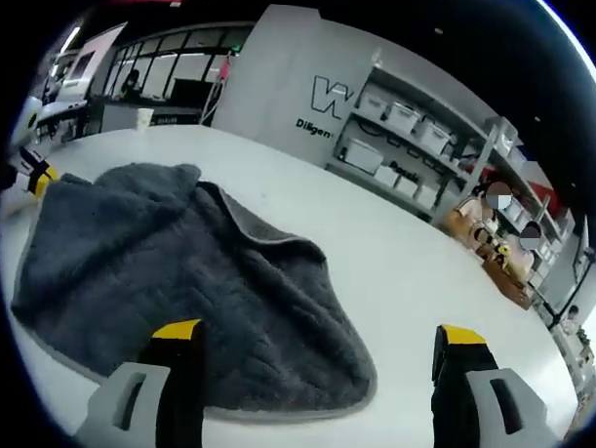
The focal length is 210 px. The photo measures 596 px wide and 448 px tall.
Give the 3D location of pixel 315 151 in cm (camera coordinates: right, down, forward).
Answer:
(21.5, -92.6, 253.6)

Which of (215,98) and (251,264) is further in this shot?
(215,98)

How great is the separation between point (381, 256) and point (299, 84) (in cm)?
261.6

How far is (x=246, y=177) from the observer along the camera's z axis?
48.0 centimetres

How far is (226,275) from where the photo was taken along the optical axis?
195 mm

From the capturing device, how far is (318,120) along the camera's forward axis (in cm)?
238.2

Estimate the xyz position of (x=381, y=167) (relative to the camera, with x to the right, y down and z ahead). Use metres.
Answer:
(0.871, -0.604, 1.994)

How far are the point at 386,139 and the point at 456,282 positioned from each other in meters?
2.324

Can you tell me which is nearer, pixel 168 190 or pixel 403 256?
pixel 168 190

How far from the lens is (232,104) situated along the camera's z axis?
7.742ft

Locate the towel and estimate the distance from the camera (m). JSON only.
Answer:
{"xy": [175, 271], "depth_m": 0.172}

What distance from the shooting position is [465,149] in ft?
6.560

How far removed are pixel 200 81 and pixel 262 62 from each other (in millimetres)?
1353

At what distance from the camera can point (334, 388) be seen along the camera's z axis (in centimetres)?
12.4

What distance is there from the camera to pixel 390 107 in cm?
172.9

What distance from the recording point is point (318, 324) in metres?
0.167

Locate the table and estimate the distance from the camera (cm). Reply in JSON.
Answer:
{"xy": [401, 271], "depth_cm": 35.4}

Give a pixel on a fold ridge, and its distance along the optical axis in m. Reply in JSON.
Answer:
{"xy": [254, 228], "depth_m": 0.243}

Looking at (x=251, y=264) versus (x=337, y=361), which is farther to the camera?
(x=251, y=264)

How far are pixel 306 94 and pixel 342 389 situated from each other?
9.171ft
